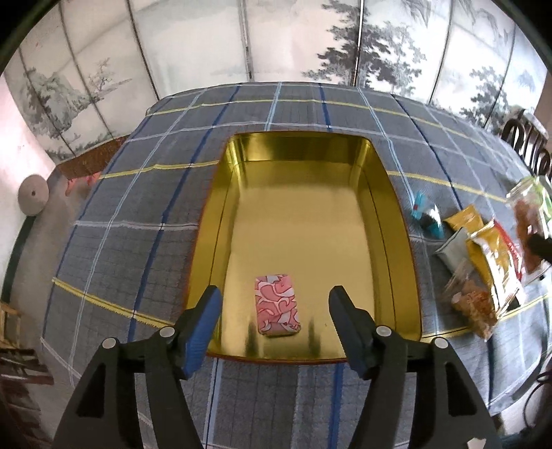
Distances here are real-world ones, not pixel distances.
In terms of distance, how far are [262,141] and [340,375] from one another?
0.264 metres

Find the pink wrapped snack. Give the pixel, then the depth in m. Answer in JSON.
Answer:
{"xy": [277, 305], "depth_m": 0.156}

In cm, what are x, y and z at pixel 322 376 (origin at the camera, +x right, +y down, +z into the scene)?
(4.0, 11.9, 14.6)

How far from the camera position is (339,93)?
406 millimetres

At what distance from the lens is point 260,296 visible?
0.161 meters

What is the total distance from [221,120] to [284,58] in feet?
2.273

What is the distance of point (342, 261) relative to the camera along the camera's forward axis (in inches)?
7.89

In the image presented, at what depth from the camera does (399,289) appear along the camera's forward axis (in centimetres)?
16.1

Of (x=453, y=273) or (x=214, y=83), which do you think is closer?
(x=453, y=273)

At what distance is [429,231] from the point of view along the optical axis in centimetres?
20.8

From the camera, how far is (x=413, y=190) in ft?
0.796

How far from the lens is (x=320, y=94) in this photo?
0.402 m

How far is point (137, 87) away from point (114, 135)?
0.454 m

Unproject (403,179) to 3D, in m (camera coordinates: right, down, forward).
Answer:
(0.181, -0.077, 0.253)

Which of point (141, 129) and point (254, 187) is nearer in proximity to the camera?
point (254, 187)

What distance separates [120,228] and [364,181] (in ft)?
1.094

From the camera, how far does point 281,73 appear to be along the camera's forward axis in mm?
782

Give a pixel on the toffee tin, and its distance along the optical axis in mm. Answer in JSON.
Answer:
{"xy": [397, 221], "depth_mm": 171}

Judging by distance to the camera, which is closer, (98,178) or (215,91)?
(98,178)
